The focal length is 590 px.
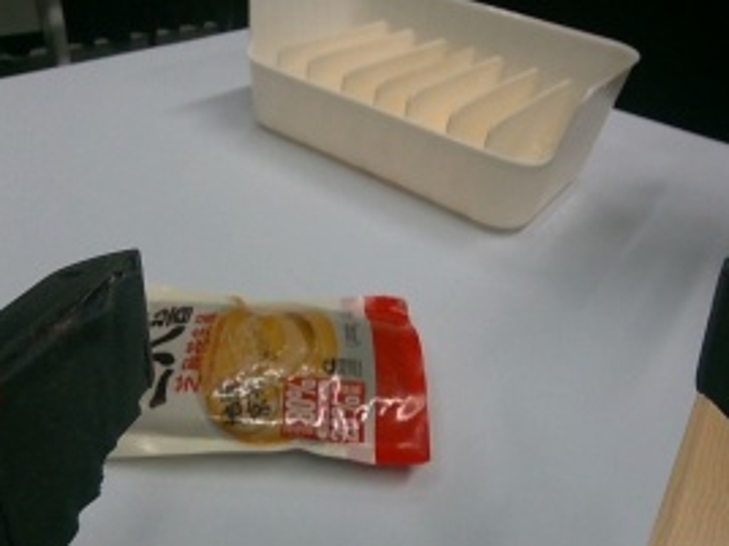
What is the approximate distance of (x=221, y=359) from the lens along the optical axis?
0.219 meters

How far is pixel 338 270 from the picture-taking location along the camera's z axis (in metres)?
0.304

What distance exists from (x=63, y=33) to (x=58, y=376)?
1.964 m

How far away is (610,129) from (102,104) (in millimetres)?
417

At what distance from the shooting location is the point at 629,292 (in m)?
0.319

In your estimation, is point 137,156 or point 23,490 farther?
point 137,156

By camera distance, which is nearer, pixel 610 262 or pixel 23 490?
pixel 23 490

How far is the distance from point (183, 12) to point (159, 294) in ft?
8.305

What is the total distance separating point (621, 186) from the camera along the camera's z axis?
0.425 m

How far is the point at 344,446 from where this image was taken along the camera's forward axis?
0.674 feet

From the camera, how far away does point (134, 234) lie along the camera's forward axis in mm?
307

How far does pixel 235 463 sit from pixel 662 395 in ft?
0.605

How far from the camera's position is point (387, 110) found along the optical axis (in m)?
0.345

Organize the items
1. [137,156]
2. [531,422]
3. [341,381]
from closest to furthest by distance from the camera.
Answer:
1. [341,381]
2. [531,422]
3. [137,156]

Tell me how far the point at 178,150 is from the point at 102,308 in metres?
0.335

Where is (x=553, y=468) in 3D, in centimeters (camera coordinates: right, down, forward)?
(7.1, 7.4, 22.2)

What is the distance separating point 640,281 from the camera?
1.082ft

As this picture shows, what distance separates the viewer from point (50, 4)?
1.633 meters

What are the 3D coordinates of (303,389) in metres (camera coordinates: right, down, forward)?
(-0.022, 0.042, 0.213)

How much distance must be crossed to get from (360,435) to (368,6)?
371 millimetres

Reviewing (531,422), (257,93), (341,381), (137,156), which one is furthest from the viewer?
(257,93)

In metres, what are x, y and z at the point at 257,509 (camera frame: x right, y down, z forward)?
(-0.035, 0.078, 0.195)

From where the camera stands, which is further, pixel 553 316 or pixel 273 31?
pixel 273 31
